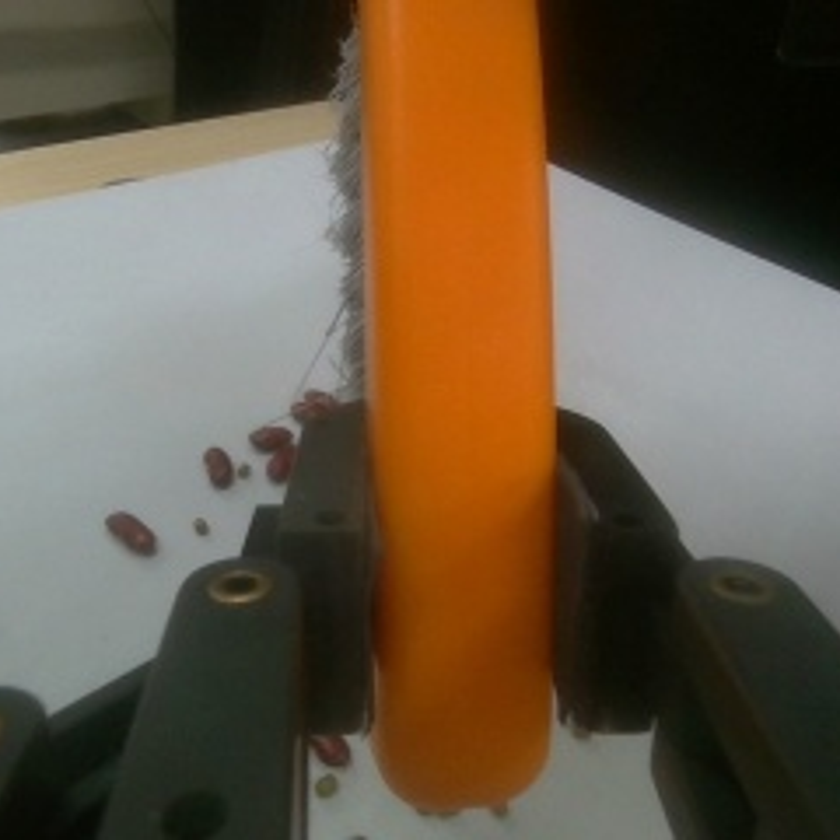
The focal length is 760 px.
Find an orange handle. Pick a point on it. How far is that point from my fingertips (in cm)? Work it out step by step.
Where the fingertips would meet: pixel (439, 470), depth ≈ 11.4 cm
Orange handle: pixel (453, 113), depth ≈ 8.4 cm
Ahead = object depth − fingertip depth = 8.4 − 11.4 = -3.0 cm
Right of the fingertips ≈ -0.1 cm
Down from the fingertips ≈ -4.2 cm
Distance = √(ahead² + right² + down²) = √((-3.0)² + (-0.1)² + (-4.2)²) = 5.2 cm
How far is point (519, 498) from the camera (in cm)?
8.6
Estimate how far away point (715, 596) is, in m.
0.068
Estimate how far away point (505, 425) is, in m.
0.085
